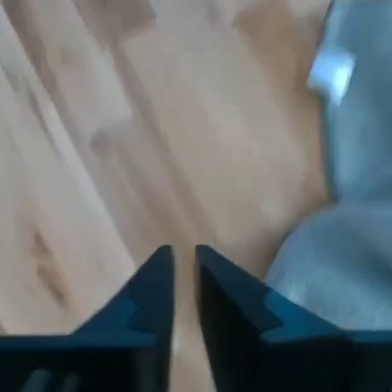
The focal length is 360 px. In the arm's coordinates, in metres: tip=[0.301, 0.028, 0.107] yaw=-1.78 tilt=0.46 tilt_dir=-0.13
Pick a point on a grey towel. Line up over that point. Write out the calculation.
Grey towel: pixel (389, 198)
Going straight down, the gripper lands at: (175, 247)
Gap right in the image ≈ 0.129 m
Gap up in the image ≈ 0.029 m
Image right, in the arm's axes = (cos(yaw), sin(yaw)) = (cos(-1.78), sin(-1.78)) = (-0.208, -0.978)
Image up, in the arm's axes = (-sin(yaw), cos(yaw)) = (0.978, -0.208)
Move = gap right · image right + gap up · image up = 0.129 · (-0.208, -0.978) + 0.029 · (0.978, -0.208) = (0.002, -0.132) m
Goal = tip + move = (0.301, 0.028) + (0.002, -0.132) = (0.303, -0.104) m
Length of the move = √(0.002² + (-0.132)²) = 0.132 m
Lined up before moving (within 0.02 m)? 0.132 ≥ 0.02, so no
